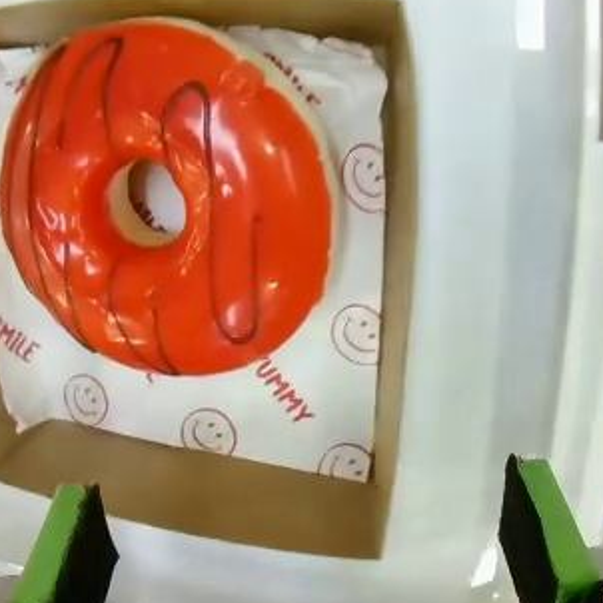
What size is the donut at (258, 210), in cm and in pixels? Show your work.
Physical span ≈ 8.8 cm
Edges: (166, 20), (166, 374)
Span in pixels = 374 − 20 = 354 px
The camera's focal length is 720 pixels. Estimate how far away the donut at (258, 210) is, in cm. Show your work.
Distance from the camera = focal length × physical span / span in pixels = 720 × 8.8 / 354 = 17.9 cm
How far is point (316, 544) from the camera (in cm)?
19.2
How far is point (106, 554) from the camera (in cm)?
13.1
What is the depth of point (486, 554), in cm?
20.4
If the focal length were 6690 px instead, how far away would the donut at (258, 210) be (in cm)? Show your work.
Distance from the camera = focal length × physical span / span in pixels = 6690 × 8.8 / 354 = 166.3 cm
